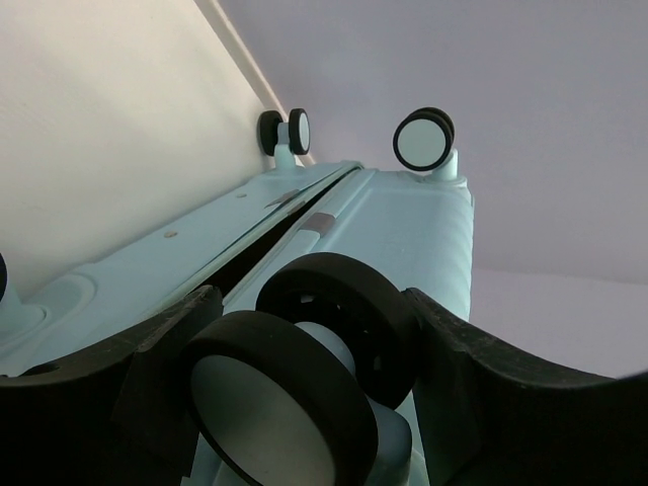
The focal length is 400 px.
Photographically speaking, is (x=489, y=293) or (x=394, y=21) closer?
(x=394, y=21)

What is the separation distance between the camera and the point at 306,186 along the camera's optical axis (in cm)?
36.6

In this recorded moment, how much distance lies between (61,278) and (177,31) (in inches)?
8.90

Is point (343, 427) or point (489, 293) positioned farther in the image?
point (489, 293)

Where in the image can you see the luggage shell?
[405,223]

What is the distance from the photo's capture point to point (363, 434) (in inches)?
3.51

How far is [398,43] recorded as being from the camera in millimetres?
406

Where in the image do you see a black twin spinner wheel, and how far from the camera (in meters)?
(334, 295), 0.111 meters

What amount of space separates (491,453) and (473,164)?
0.572 metres

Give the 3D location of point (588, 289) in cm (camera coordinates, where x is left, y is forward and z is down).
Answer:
(-58.0, 86.9, 8.9)

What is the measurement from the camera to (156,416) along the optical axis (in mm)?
88

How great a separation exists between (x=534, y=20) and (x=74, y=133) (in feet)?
1.269

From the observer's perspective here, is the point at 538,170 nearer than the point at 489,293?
Yes

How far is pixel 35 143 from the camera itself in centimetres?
23.9

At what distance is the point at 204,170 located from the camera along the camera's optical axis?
386mm

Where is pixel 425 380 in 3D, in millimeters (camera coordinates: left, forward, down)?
(-27, 106, 35)

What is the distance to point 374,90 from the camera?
0.477 metres

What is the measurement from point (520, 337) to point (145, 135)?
0.864 m

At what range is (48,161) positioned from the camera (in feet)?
0.809
